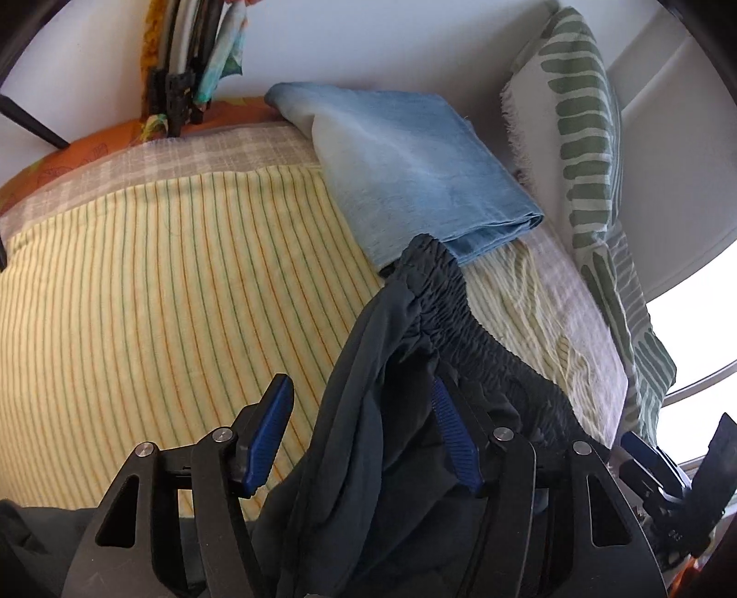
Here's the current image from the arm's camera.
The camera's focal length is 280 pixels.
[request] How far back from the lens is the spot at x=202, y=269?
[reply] Close to 15.7 cm.
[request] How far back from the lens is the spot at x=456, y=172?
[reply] Close to 25.5 cm.
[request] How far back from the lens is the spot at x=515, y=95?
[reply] Close to 36.1 cm.
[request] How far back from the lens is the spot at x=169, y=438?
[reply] Close to 11.0 cm.
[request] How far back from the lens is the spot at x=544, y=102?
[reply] Close to 33.0 cm.
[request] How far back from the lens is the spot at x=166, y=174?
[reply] Close to 17.3 cm.
